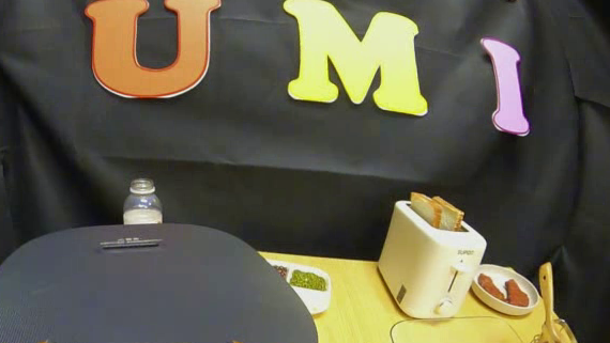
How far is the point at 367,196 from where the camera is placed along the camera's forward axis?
2.580ft

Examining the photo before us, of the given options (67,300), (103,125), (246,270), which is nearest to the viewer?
(67,300)

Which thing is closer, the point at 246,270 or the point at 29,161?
the point at 246,270

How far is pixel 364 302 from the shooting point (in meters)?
0.551

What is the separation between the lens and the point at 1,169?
1.896 feet

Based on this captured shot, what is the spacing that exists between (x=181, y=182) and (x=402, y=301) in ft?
1.715

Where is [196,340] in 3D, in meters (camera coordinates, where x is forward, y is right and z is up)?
(0.156, -0.052, -0.103)

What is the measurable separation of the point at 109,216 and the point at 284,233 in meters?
0.409

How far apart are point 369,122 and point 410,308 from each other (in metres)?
0.449

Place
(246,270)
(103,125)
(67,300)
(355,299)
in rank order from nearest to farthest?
(67,300) → (246,270) → (355,299) → (103,125)

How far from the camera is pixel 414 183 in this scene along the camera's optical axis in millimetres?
799

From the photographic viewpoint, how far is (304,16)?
2.360 ft

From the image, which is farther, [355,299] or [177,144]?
[177,144]

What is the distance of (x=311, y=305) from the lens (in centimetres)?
49.7

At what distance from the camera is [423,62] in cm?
78.0

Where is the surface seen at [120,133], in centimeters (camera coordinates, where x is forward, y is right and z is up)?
(65.1, -38.5, 10.4)

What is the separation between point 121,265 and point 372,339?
392 millimetres

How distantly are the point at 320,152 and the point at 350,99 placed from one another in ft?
0.504

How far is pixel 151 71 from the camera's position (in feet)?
2.150

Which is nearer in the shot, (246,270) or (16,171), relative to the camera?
(246,270)

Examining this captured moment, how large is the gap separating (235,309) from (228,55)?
0.639 meters

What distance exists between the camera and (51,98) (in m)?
0.598

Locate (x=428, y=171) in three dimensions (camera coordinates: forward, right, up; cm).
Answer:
(79.9, 30.9, 1.1)
